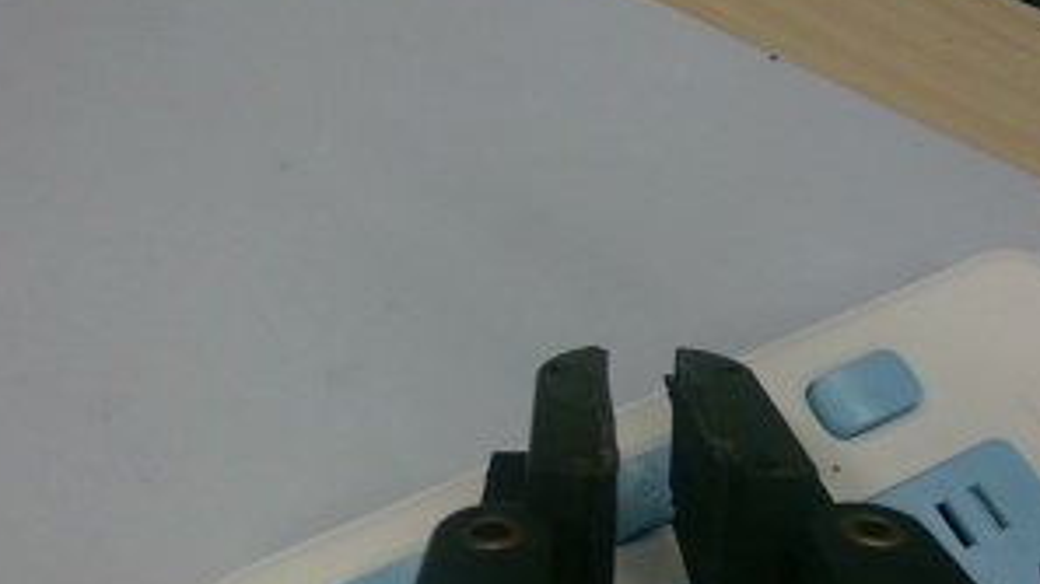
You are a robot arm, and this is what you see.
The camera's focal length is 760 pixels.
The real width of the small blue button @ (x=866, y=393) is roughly 1.1 cm.
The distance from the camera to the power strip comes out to 12.7 cm.
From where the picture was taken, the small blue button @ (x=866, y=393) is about 12.7 cm away.
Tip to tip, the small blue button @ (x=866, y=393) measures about 1.8 cm.
